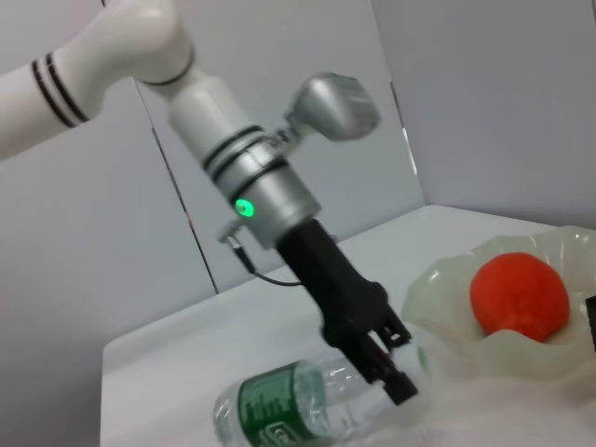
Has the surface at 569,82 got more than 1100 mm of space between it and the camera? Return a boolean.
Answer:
False
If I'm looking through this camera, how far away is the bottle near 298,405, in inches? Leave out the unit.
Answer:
16.8
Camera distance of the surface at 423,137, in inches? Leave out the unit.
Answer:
37.5
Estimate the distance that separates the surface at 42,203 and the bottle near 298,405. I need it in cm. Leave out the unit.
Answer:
59.5
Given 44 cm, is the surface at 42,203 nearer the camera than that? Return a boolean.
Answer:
False
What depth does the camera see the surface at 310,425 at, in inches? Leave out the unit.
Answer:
16.8
